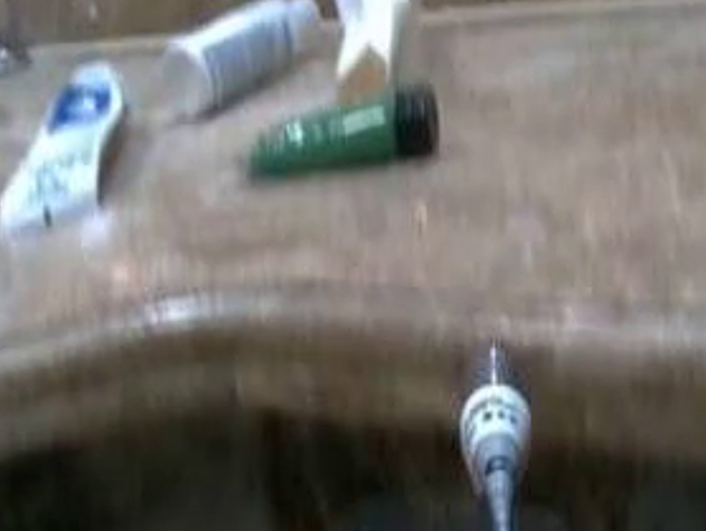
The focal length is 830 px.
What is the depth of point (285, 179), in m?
0.415
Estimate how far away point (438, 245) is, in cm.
32.8
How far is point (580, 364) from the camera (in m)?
0.269
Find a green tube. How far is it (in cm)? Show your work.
Location: (384, 130)
Opposite edges: (254, 148), (434, 118)
Apparent span = √((434 − 254)² + (148 − 118)²) = 182 px
Physical span ≈ 9.3 cm
Distance from the camera = focal length × physical span / apparent span = 830 × 9.3 / 182 = 42.4 cm
